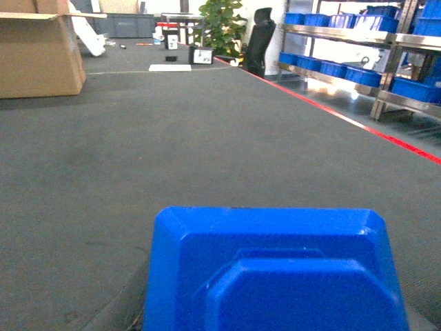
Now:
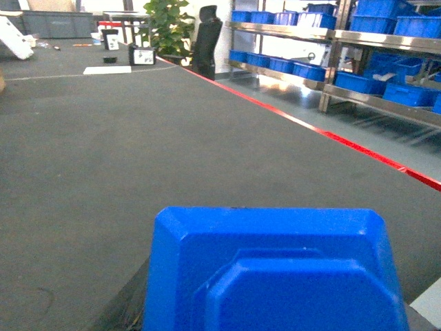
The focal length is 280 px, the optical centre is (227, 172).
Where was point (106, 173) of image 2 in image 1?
[180, 159]
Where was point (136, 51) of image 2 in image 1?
[196, 51]
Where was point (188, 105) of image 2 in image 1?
[248, 103]
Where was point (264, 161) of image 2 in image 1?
[326, 160]
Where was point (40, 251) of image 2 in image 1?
[133, 218]
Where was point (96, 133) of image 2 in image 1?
[167, 124]
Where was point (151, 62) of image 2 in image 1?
[209, 61]
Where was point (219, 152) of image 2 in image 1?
[282, 148]
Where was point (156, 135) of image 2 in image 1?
[221, 129]
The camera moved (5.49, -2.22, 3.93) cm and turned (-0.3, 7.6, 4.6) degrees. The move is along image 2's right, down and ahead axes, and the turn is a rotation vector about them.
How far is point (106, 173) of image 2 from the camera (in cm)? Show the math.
Match in image 1: (180, 159)
Lens distortion: small
With the camera's turn undone = (180, 159) rotated by (0.3, -7.6, -4.6) degrees = (140, 163)
Shift in x = 140 − 106 = 34 px
Pixels from centre = 140 − 227 = -87 px
Depth = (focal length × move right − pixels from centre × move ahead) / shift = (280 × 5.49 − (-87) × 3.93) / 34 = (1537.2 − (-341.91)) / 34 = 1879.11 / 34 = 55.3 cm
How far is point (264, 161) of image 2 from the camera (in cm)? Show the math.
Match in image 1: (326, 160)
Lens distortion: small
With the camera's turn undone = (326, 160) rotated by (0.3, -7.6, -4.6) degrees = (285, 153)
Shift in x = 285 − 264 = 21 px
Pixels from centre = 285 − 227 = 58 px
Depth = (focal length × move right − pixels from centre × move ahead) / shift = (280 × 5.49 − 58 × 3.93) / 21 = (1537.2 − 227.94) / 21 = 1309.26 / 21 = 62.3 cm
